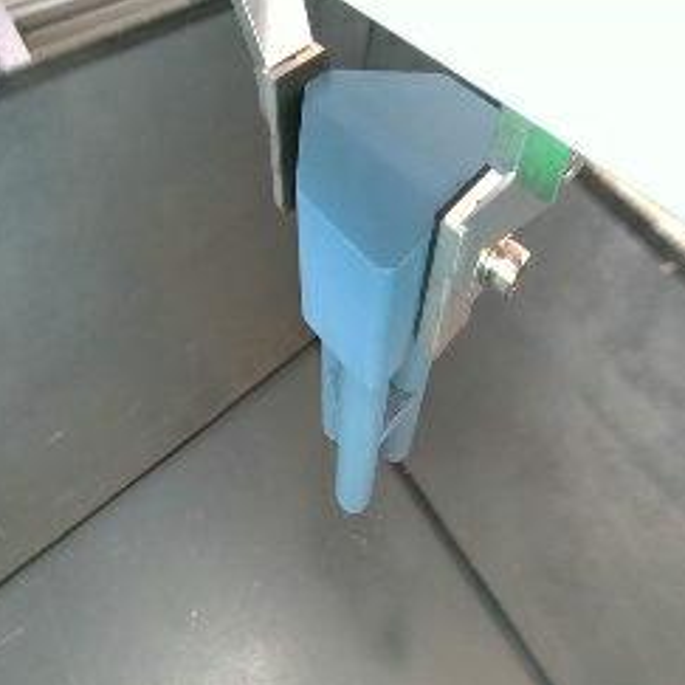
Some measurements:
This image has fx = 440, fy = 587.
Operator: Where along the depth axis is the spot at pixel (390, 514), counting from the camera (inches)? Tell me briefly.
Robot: Looks like 13.7 in.
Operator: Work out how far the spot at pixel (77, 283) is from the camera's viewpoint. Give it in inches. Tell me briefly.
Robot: 11.7 in or so.
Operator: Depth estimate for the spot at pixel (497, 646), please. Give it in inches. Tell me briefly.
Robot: Approximately 12.4 in.
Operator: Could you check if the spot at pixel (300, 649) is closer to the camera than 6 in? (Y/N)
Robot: N
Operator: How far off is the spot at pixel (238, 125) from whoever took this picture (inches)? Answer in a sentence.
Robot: I'd say 13.3 in.
